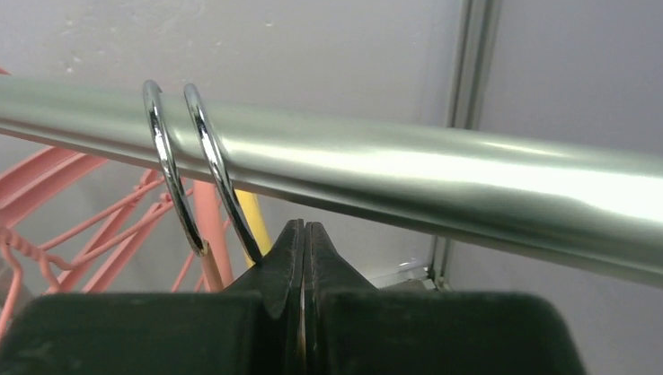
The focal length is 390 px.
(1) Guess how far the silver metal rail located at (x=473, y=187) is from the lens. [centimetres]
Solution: roughly 7.3 centimetres
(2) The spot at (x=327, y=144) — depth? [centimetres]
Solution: roughly 8.3 centimetres
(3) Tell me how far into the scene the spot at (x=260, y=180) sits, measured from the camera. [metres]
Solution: roughly 0.090 metres
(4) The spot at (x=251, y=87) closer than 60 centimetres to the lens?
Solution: yes
